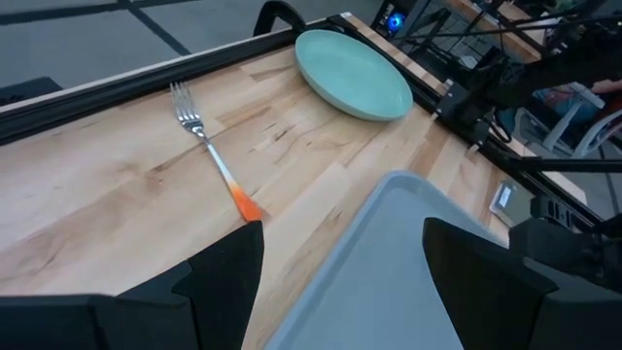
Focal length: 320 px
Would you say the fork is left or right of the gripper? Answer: I'm going with left.
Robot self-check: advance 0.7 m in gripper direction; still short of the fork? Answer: No.
